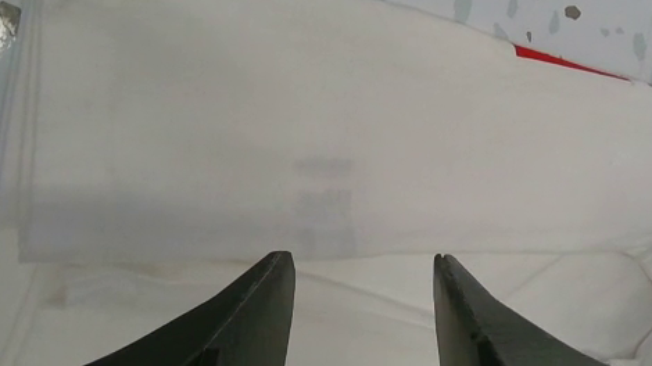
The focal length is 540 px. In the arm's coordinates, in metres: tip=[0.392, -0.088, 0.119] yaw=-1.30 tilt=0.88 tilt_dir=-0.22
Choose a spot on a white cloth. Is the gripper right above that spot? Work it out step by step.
White cloth: pixel (218, 110)
Spot straight below the gripper: (250, 207)
Gap right in the image ≈ -0.013 m
Gap up in the image ≈ 0.042 m
Image right, in the arm's axes = (cos(yaw), sin(yaw)) = (cos(-1.30), sin(-1.30)) = (0.267, -0.964)
Image up, in the arm's axes = (-sin(yaw), cos(yaw)) = (0.964, 0.267)
Move = gap right × image right + gap up × image up = -0.013 × (0.267, -0.964) + 0.042 × (0.964, 0.267) = (0.037, 0.024) m
New position = tip + move = (0.392, -0.088) + (0.037, 0.024) = (0.429, -0.064) m
Distance to move = √(0.037² + 0.024²) = 0.044 m
Lined up (within 0.02 m)? 0.044 ≥ 0.02, so no
